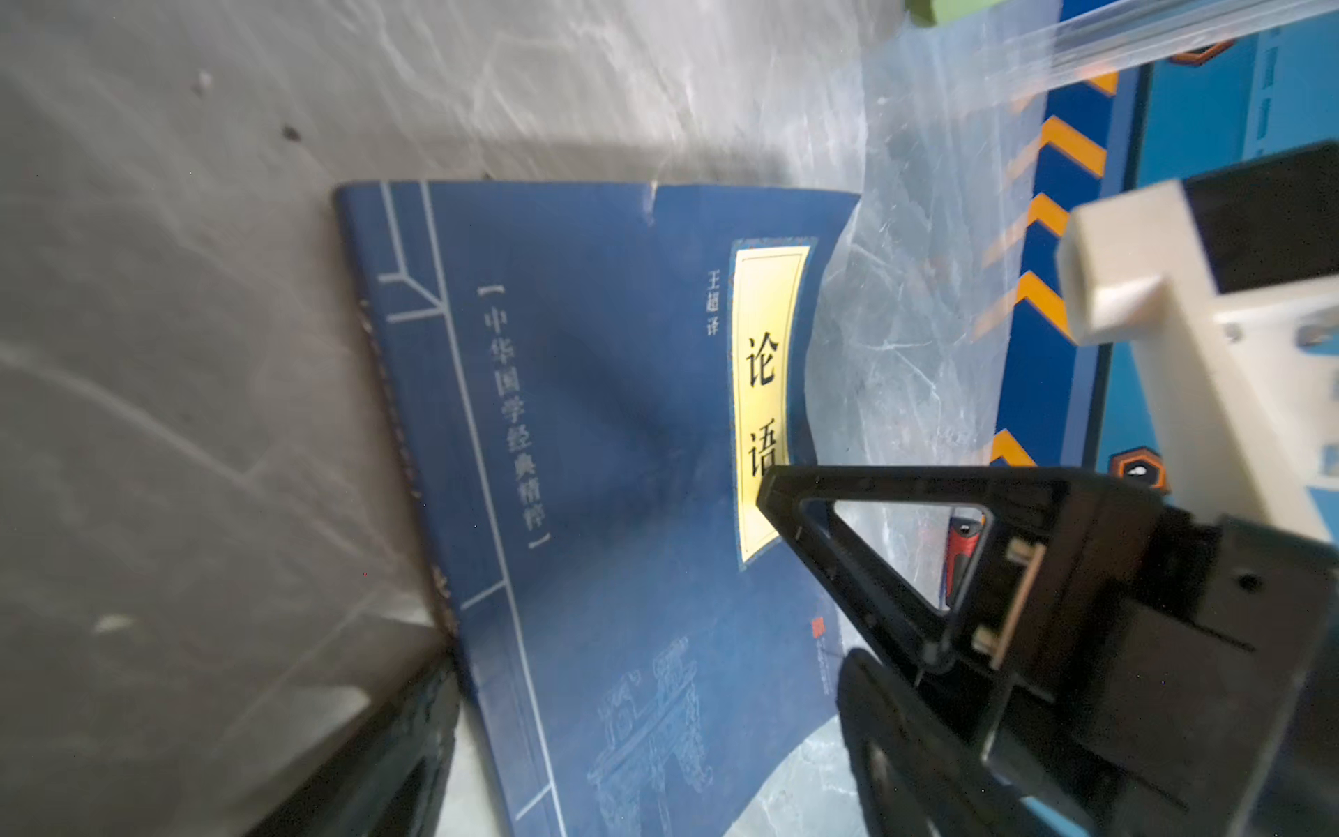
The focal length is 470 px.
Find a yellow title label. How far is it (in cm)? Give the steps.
Position in the image: (769, 268)
Edge pixels: (742, 556), (773, 247)
Size in pixels = sqrt((773 - 742)**2 + (556 - 247)**2) = 311 px
Actual size ~ 9.2 cm
Distance = focal length * actual size / size in pixels = 470 * 9.2 / 311 = 13.9 cm
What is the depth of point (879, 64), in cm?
20.5
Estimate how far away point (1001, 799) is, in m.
0.061
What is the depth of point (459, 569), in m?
0.091
